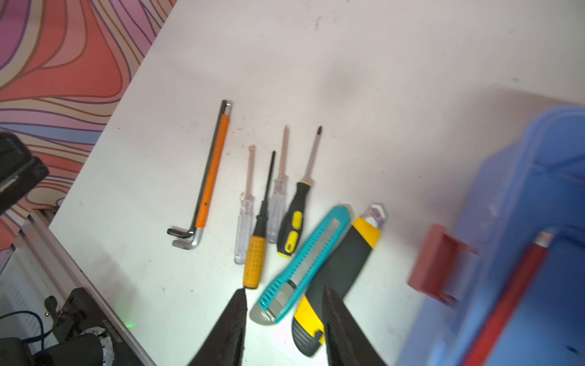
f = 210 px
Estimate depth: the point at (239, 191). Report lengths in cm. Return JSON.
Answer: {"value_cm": 28.5}
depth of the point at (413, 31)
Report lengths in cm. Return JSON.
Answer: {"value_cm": 26.1}
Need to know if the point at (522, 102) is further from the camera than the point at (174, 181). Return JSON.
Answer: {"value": false}
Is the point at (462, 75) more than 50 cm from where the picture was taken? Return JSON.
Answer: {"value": false}
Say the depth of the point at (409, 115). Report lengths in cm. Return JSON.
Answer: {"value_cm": 24.1}
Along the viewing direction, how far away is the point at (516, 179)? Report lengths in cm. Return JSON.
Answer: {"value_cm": 14.4}
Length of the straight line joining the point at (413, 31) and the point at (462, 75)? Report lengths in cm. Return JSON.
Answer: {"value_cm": 8.1}
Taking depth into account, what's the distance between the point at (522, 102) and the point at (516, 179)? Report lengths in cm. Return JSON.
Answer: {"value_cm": 13.3}
